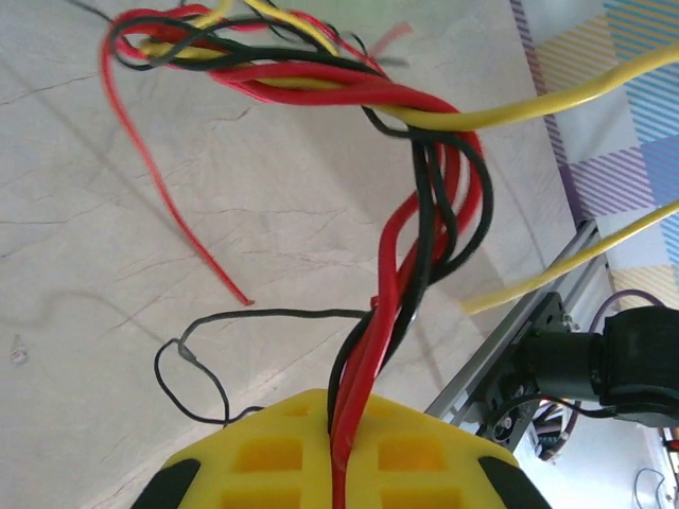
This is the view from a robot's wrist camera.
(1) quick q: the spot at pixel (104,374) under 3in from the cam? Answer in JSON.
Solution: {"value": false}
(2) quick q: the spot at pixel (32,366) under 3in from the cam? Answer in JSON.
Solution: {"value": false}
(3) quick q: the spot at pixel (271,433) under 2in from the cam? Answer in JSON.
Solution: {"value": false}
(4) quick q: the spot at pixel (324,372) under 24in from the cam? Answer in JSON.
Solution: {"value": true}
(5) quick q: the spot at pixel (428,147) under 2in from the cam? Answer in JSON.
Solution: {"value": false}
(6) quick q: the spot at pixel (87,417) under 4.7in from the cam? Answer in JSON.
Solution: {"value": false}
